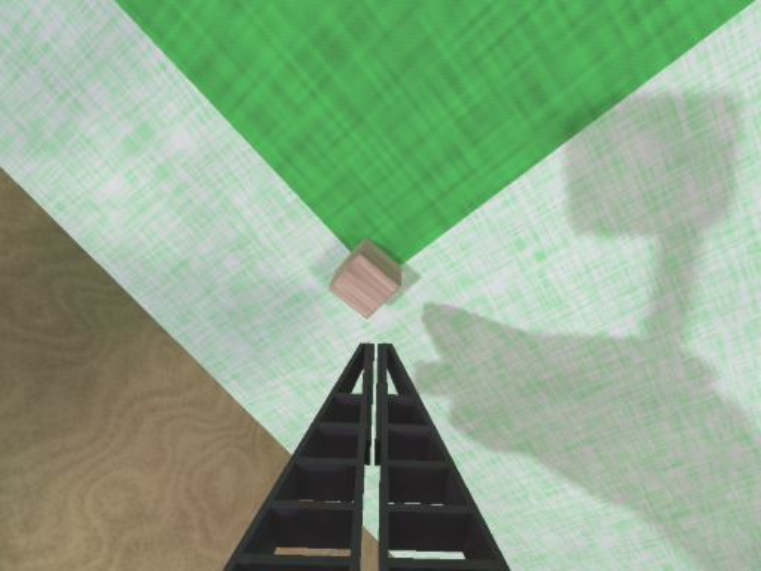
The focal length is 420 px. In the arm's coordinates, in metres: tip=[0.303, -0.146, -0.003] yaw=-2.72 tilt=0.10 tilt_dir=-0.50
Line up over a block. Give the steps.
Block: pixel (366, 278)
Where the gripper would land: (384, 286)
Error right in the image ≈ -0.006 m
Error up in the image ≈ 0.013 m
Image right, in the arm's axes = (cos(yaw), sin(yaw)) = (cos(-2.72), sin(-2.72)) = (-0.912, -0.409)
Image up, in the arm's axes = (-sin(yaw), cos(yaw)) = (0.409, -0.912)
Move = error right × image right + error up × image up = -0.006 × (-0.912, -0.409) + 0.013 × (0.409, -0.912) = (0.011, -0.009) m
Goal = tip + move = (0.303, -0.146) + (0.011, -0.009) = (0.314, -0.155) m
Distance to move = √(0.011² + (-0.009)²) = 0.014 m
Lined up before moving (within 0.02 m)? 0.014 < 0.02, so yes
